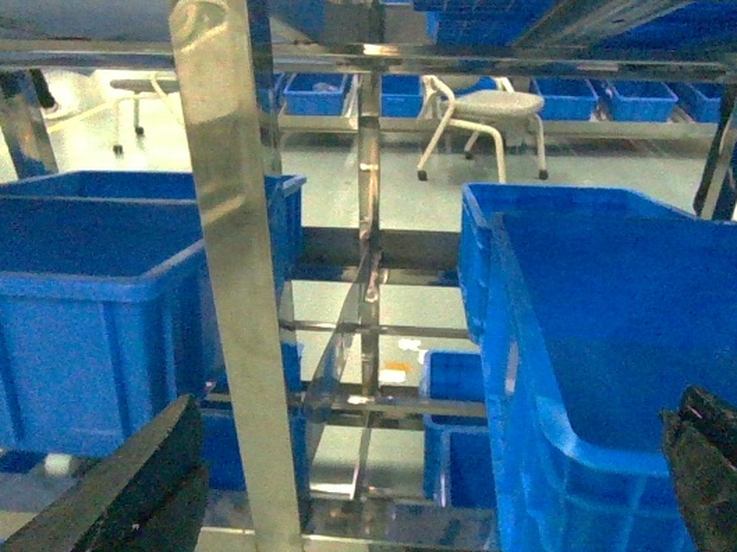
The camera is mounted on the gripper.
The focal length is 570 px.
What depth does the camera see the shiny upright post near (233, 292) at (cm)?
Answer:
Looks like 33.3 cm.
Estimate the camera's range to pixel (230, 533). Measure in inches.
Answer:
17.4 in from the camera.
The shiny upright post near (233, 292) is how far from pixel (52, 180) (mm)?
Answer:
Around 896 mm, point to point.
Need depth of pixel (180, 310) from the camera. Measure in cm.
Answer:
Roughly 50.5 cm from the viewpoint.
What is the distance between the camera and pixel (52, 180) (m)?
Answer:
I'd estimate 1.053 m.
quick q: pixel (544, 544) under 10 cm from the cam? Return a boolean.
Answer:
false
